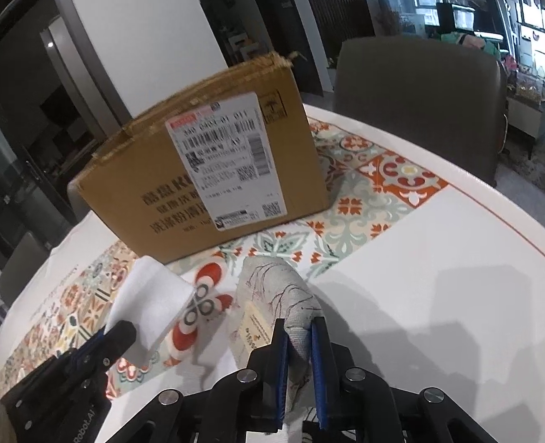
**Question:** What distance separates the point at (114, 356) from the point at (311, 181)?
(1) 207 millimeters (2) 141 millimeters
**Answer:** (1)

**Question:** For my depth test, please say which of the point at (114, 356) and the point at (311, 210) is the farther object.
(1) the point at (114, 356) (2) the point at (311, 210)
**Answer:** (2)

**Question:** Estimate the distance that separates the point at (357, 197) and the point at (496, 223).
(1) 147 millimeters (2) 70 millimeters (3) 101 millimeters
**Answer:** (1)

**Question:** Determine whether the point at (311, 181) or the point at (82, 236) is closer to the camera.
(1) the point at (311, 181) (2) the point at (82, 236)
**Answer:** (1)

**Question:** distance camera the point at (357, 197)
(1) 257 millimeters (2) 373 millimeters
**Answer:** (1)

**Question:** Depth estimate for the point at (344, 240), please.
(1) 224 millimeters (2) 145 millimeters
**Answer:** (1)

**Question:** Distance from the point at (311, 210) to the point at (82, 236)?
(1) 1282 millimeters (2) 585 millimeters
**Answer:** (2)

